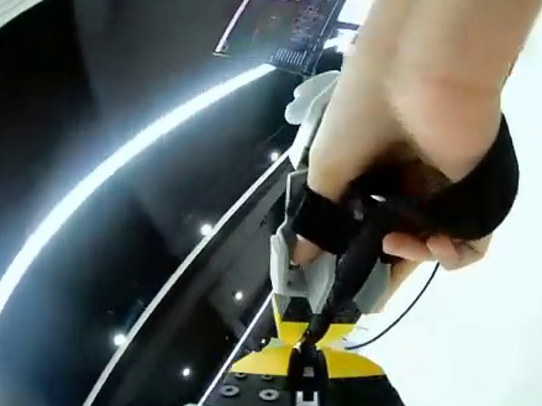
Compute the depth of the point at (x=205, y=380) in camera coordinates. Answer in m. 4.13 m
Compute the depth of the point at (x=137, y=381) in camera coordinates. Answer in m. 2.64 m
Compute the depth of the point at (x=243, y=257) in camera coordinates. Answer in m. 4.30 m
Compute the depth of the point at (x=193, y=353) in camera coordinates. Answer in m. 3.67 m
